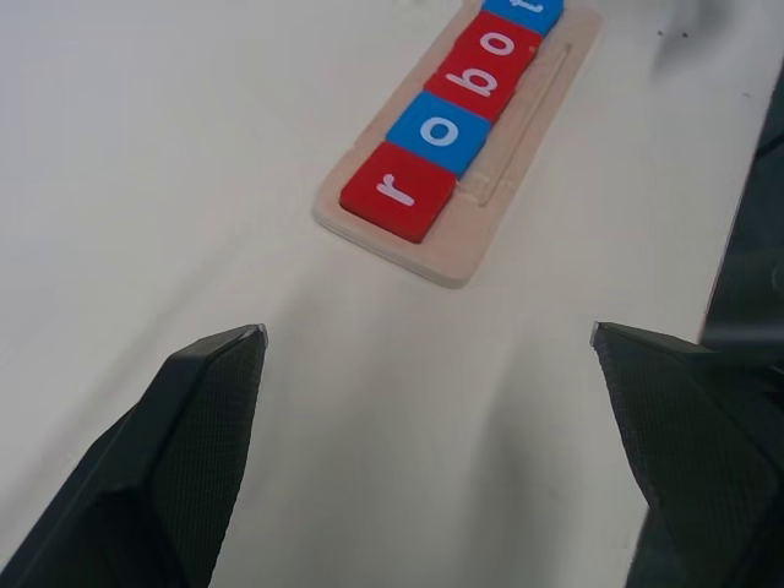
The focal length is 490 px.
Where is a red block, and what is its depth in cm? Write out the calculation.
Location: (398, 190)
Opposite edges: (358, 171), (438, 211)
Apparent size = √((438 − 358)² + (211 − 171)²) = 89 px
Real size ≈ 3.1 cm
Distance from the camera = focal length × real size / apparent size = 490 × 3.1 / 89 = 17.1 cm
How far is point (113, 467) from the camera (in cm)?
6.0
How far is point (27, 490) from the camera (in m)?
0.12
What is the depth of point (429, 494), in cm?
13.0
